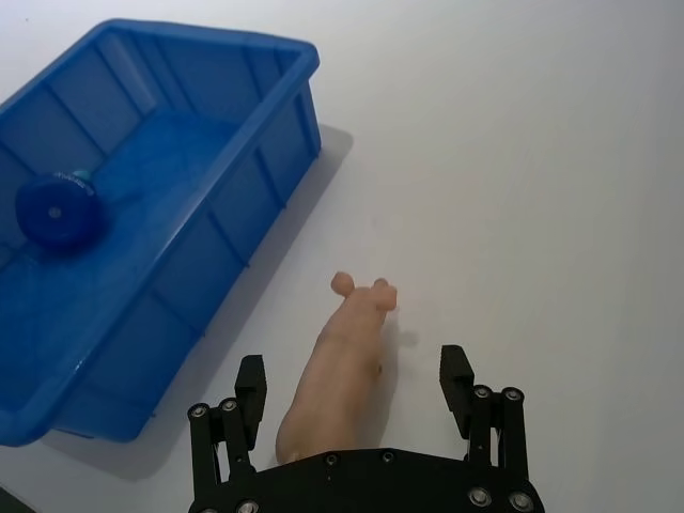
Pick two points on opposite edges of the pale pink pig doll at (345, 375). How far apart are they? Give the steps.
Real size ≈ 2.9 cm
Edges: (307, 363), (374, 385)
Size in pixels = sqrt((374 - 307)^2 + (385 - 363)^2) = 71 px
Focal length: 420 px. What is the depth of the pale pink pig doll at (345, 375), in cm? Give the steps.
Depth = focal length * real size / size in pixels = 420 * 2.9 / 71 = 17.2 cm
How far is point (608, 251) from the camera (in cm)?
22.8
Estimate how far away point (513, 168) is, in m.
0.27
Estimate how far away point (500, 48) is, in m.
0.33
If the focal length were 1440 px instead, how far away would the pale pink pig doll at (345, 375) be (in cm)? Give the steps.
Depth = focal length * real size / size in pixels = 1440 * 2.9 / 71 = 58.8 cm
